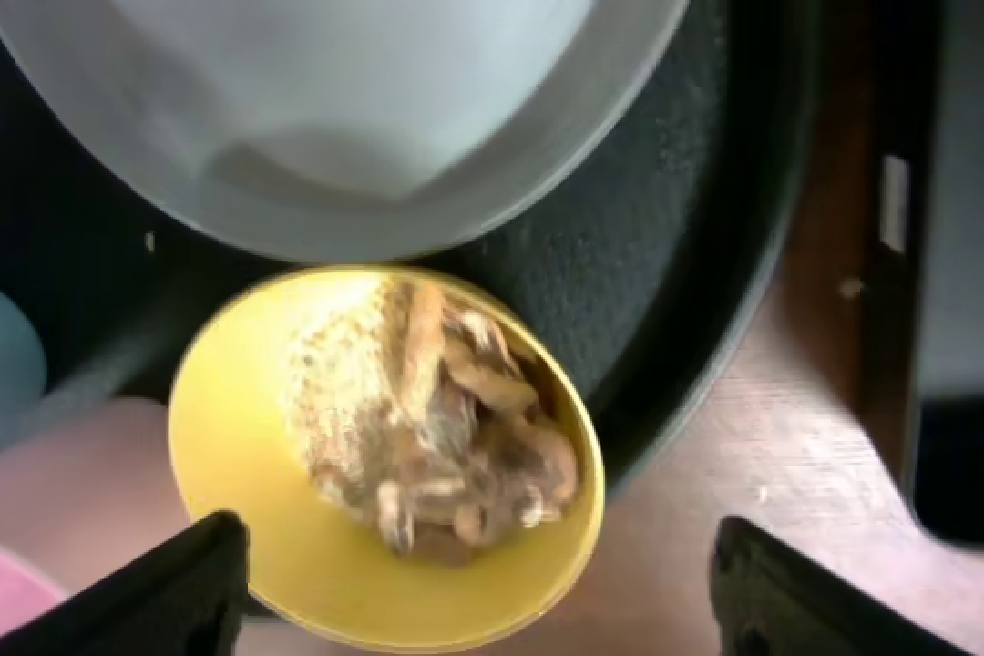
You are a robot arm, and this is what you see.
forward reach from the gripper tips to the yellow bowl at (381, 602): 54 mm
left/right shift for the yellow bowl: 28 mm to the left
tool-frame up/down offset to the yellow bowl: 77 mm down
